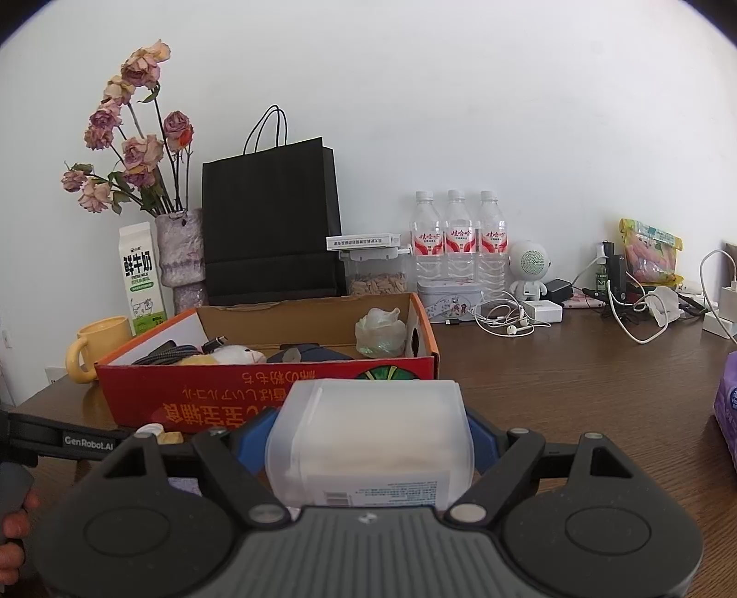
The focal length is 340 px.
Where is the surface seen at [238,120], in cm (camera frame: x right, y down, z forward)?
(-28.5, -46.1, 60.2)

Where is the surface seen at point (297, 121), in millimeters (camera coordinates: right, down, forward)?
(-149, -436, 600)

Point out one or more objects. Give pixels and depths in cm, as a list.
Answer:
- translucent plastic container (369, 442): 10.7 cm

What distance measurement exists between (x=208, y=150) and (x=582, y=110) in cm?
84.2

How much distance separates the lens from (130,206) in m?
0.674

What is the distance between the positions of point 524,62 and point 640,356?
0.640 metres

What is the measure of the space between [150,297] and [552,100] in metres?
0.933

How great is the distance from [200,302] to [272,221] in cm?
23.0

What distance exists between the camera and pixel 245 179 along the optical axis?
0.549 metres

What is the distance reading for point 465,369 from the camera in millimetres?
383

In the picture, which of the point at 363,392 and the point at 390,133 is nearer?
the point at 363,392

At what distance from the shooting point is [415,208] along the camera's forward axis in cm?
63.8

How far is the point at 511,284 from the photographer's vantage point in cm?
63.3

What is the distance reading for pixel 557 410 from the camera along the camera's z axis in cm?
27.9

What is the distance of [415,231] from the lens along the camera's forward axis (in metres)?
0.608

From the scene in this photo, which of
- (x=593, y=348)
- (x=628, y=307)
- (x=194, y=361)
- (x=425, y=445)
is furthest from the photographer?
(x=628, y=307)

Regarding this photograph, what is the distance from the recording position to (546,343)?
0.437 m
